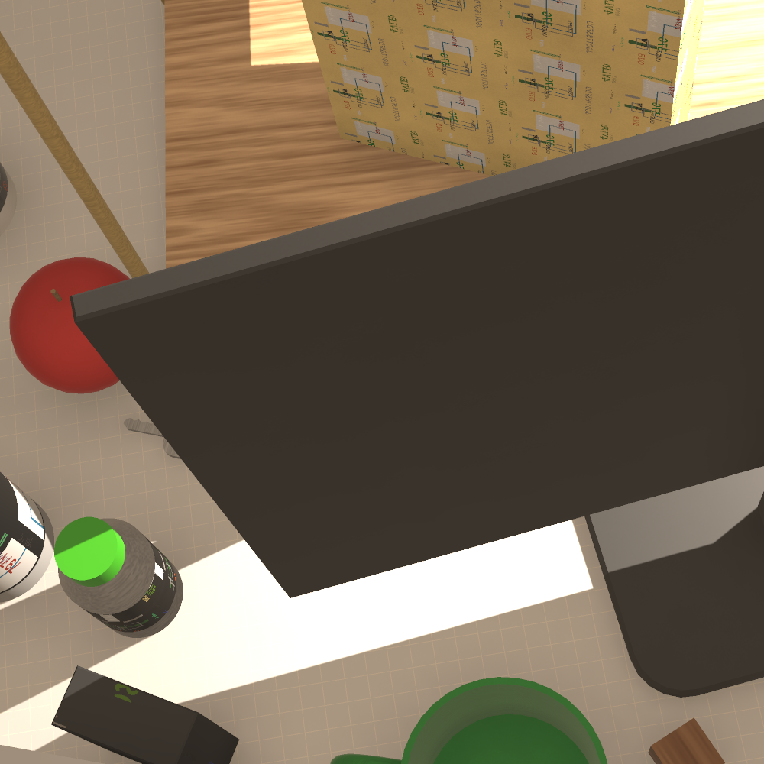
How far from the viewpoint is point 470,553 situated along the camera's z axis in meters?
0.750

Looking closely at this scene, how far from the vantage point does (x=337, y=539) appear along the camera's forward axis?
2.003ft

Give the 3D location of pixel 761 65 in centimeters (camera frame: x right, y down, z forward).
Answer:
(21.3, -17.7, 82.2)

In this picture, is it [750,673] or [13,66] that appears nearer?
[13,66]

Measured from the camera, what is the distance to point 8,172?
867mm

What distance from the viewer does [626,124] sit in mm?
719

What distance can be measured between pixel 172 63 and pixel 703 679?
18.28 inches

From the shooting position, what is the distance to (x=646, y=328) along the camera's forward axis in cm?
48.4

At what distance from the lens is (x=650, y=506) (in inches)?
29.01

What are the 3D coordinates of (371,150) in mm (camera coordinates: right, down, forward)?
(-6, -132, 832)

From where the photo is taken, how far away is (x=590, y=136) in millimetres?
741

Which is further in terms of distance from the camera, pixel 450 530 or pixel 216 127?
pixel 216 127

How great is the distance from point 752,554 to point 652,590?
0.052 m

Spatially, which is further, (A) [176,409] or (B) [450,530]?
(B) [450,530]

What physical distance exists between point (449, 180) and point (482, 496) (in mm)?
265

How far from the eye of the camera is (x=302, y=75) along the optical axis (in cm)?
85.6

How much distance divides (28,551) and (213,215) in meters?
0.216
